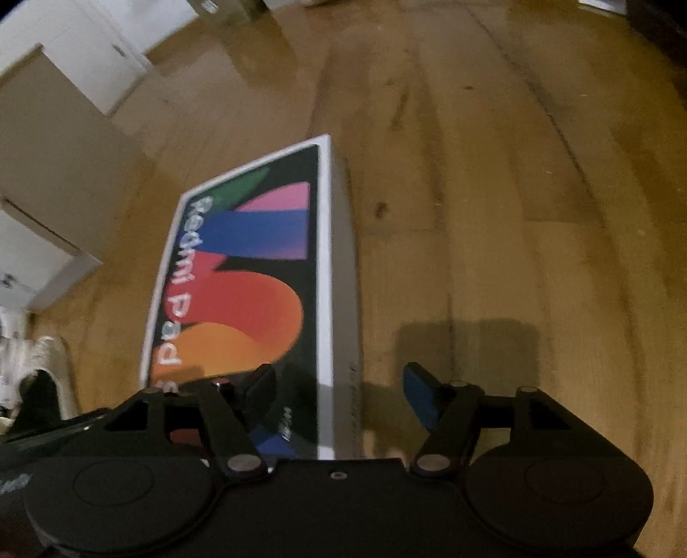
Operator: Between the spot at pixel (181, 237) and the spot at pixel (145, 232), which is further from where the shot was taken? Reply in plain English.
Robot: That's the spot at pixel (145, 232).
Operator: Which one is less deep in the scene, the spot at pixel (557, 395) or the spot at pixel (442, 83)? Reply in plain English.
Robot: The closer one is the spot at pixel (557, 395).
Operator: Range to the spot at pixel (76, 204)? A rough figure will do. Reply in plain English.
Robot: Looks like 36 cm.
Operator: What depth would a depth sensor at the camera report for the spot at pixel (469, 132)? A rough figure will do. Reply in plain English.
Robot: 25 cm.
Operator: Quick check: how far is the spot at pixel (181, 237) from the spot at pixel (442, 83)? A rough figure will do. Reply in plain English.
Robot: Somewhere around 33 cm.
